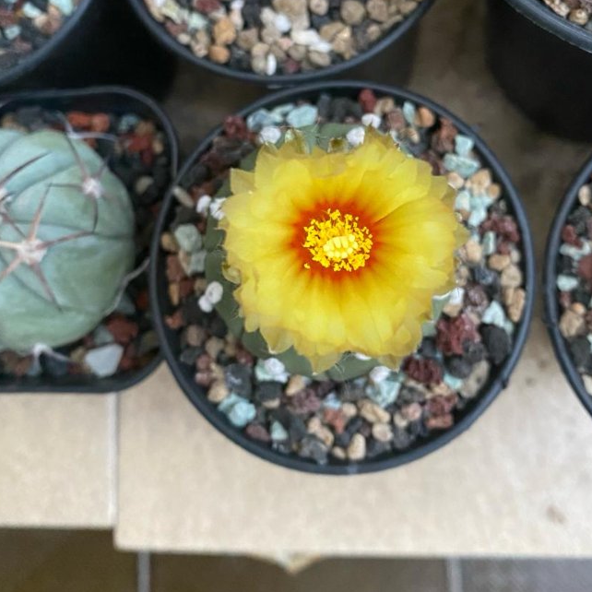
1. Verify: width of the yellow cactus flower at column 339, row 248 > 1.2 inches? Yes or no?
yes
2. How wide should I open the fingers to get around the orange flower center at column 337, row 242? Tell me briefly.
I'd say 0.6 inches.
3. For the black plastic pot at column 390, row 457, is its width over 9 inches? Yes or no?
no
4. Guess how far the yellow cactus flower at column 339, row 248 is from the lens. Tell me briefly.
I'd say 10.1 inches.
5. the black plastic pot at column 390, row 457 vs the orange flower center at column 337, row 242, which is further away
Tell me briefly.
The black plastic pot.
